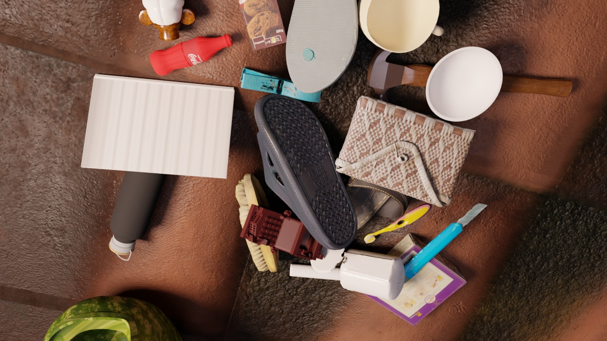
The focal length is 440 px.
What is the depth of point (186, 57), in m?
0.616
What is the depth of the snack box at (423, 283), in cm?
84.1
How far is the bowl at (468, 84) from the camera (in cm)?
64.0
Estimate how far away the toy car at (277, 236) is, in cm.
72.5
